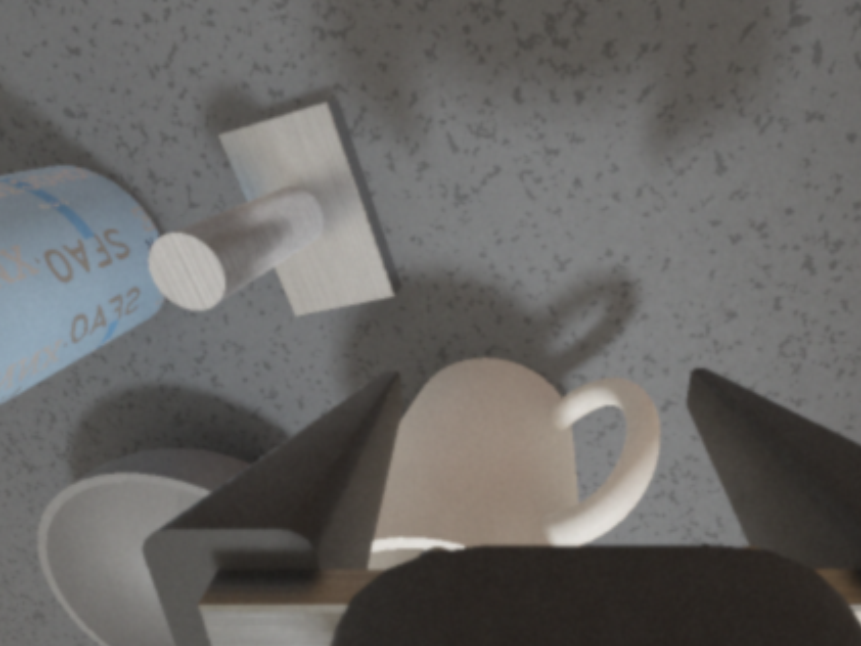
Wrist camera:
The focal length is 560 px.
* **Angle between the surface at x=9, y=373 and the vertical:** 1°
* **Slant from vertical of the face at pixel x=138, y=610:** 23°
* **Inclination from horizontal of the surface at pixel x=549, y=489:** 88°
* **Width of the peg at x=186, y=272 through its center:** 23 millimeters
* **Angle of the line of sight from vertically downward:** 29°
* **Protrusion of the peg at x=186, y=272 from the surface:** 67 millimeters
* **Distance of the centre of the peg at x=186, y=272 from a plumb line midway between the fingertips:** 104 millimeters
